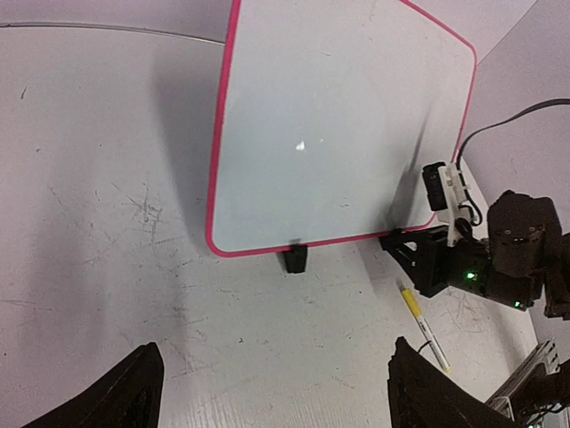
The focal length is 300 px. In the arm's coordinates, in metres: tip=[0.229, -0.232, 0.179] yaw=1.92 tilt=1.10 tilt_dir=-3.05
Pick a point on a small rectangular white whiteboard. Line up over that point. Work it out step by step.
Small rectangular white whiteboard: pixel (345, 94)
Spot straight below the gripper: (184, 372)
Gap right in the picture ≈ 0.077 m
Gap up in the picture ≈ 0.222 m
Picture right, in the arm's axes = (cos(yaw), sin(yaw)) = (cos(1.92), sin(1.92)) = (-0.342, 0.940)
Picture up, in the arm's axes = (-sin(yaw), cos(yaw)) = (-0.940, -0.342)
Move = gap right × picture right + gap up × picture up = 0.077 × (-0.342, 0.940) + 0.222 × (-0.940, -0.342) = (-0.235, -0.004) m
Goal = tip + move = (0.229, -0.232) + (-0.235, -0.004) = (-0.006, -0.236) m
Distance to move = √((-0.235)² + (-0.004)²) = 0.235 m
Lined up before moving (within 0.02 m)? 0.235 ≥ 0.02, so no
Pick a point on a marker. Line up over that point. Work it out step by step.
Marker: pixel (406, 293)
Spot straight below the gripper: (184, 372)
Gap right in the picture ≈ 0.274 m
Gap up in the picture ≈ 0.104 m
Picture right, in the arm's axes = (cos(yaw), sin(yaw)) = (cos(1.92), sin(1.92)) = (-0.342, 0.940)
Picture up, in the arm's axes = (-sin(yaw), cos(yaw)) = (-0.940, -0.342)
Move = gap right × picture right + gap up × picture up = 0.274 × (-0.342, 0.940) + 0.104 × (-0.940, -0.342) = (-0.191, 0.222) m
Goal = tip + move = (0.229, -0.232) + (-0.191, 0.222) = (0.038, -0.010) m
Distance to move = √((-0.191)² + 0.222²) = 0.293 m
Lined up before moving (within 0.02 m)? 0.293 ≥ 0.02, so no
